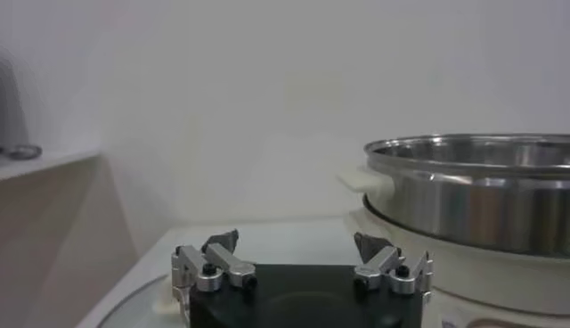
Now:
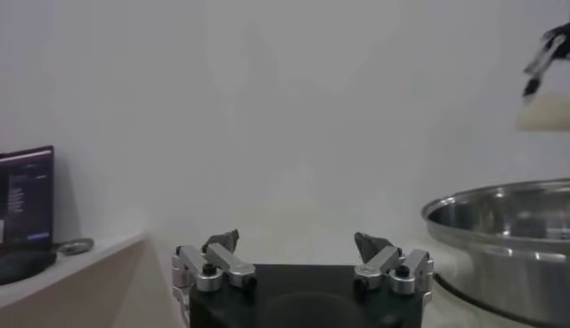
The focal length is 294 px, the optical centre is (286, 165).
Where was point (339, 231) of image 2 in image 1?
[294, 168]
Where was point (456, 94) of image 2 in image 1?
[425, 48]
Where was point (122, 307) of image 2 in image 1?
[74, 221]
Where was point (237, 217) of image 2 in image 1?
[196, 143]
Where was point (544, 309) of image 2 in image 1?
[440, 224]
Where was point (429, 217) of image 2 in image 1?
[373, 151]
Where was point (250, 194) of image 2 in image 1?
[211, 123]
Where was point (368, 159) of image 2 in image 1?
[331, 102]
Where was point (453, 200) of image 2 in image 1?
[397, 143]
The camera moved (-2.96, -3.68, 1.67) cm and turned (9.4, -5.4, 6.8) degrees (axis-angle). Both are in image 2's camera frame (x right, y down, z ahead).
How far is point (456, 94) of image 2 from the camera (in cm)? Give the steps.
Match in image 1: (425, 48)
Lens distortion: small
Without the rotation = (425, 48) rotated by (-9.4, 5.4, -6.8) degrees = (439, 80)
Disparity in x = 439 − 456 = -17 px
Pixels from centre = 439 − 286 = 153 px
Depth = (focal length × move right − pixels from centre × move ahead) / disparity = (294 × (-2.96) − 153 × 1.67) / (-17) = (-870.24 − 255.51) / (-17) = -1125.75 / (-17) = 66.2 cm
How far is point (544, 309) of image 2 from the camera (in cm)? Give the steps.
Match in image 1: (440, 224)
Lens distortion: small
Without the rotation = (440, 224) rotated by (-9.4, 5.4, -6.8) degrees = (495, 259)
Disparity in y = 259 − 309 = -50 px
Pixels from centre = 259 − 165 = 94 px
Depth = (focal length × move down − pixels from centre × move ahead) / disparity = (294 × (-3.68) − 94 × 1.67) / (-50) = (-1081.92 − 156.98) / (-50) = -1238.9 / (-50) = 24.8 cm
